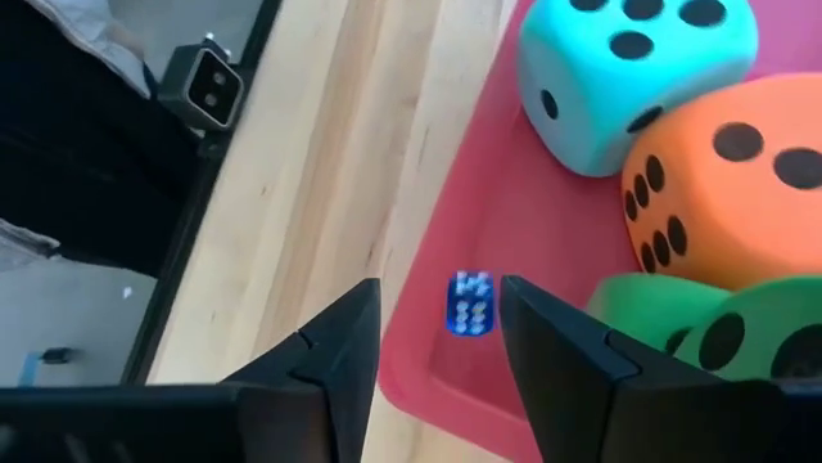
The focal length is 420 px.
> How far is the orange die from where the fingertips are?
4.7 inches
